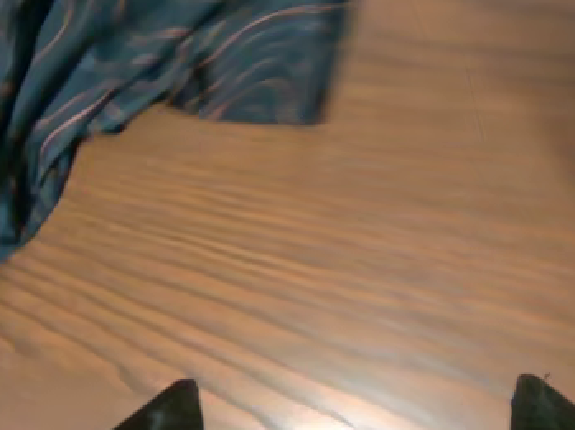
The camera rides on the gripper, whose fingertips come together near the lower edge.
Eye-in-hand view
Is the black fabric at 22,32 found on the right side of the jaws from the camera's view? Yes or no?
No
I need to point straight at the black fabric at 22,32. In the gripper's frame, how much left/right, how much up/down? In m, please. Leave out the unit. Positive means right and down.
-0.229, -0.041
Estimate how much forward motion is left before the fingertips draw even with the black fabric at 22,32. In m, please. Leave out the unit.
0.312
